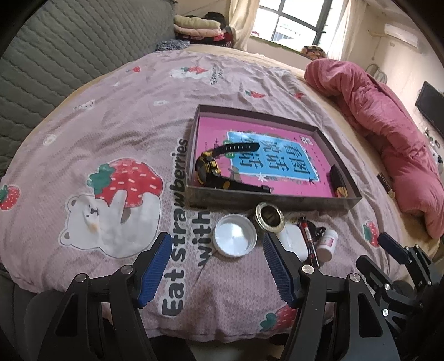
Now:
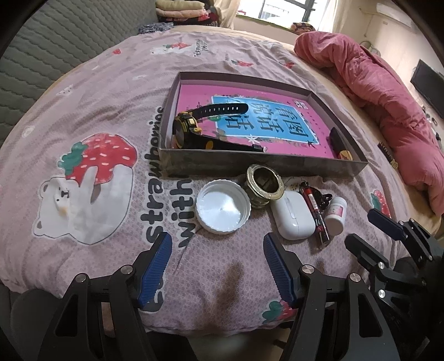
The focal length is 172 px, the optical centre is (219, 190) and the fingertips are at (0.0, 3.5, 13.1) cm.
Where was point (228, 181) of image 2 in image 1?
[240, 215]
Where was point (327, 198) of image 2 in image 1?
[321, 230]
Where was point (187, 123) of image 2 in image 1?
[210, 165]
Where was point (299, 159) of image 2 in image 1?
[299, 198]
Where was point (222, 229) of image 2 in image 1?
[232, 253]
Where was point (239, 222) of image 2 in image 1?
[246, 249]
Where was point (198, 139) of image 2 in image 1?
[217, 179]
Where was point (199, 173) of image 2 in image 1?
[215, 205]
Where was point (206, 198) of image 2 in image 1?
[221, 228]
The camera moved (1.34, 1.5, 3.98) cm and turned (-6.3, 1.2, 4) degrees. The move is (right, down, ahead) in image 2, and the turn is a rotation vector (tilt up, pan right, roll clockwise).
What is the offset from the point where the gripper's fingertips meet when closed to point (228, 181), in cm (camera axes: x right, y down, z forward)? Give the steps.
In image 1: (240, 215)
Lens distortion: small
With the camera's turn undone = (240, 215) rotated by (6.3, -1.2, -4) degrees = (237, 195)
Parallax in y = 195 - 181 = 14 px
Pixels from centre = 195 - 190 = 5 px
Depth = (focal length * move down - pixels from centre * move ahead) / parallax = (172 * 1.5 - 5 * 3.98) / 14 = (258 - 19.9) / 14 = 238.1 / 14 = 17.0 cm
Right of the camera = (x - centre x) * depth / focal length = (228 - 219) * 17.0 / 172 = 0.9 cm
Down from the camera = (y - centre y) * depth / focal length = (181 - 190) * 17.0 / 172 = -0.9 cm
Offset = (right, down, depth) - fingertips = (0.9, -0.9, 17.0) - (0.0, 3.5, 13.1) = (0.9, -4.4, 3.9) cm
Is that point where the fingertips would close? no
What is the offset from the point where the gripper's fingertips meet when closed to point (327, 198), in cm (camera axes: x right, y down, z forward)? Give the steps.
In image 1: (321, 230)
Lens distortion: too large to triangulate
Depth ≈ 18.2 cm
Right of the camera ≈ 13.5 cm
Down from the camera ≈ 1.0 cm
Offset = (right, down, depth) - fingertips = (13.5, 1.0, 18.2) - (0.0, 3.5, 13.1) = (13.5, -2.5, 5.1) cm
Is that point where the fingertips would close? no
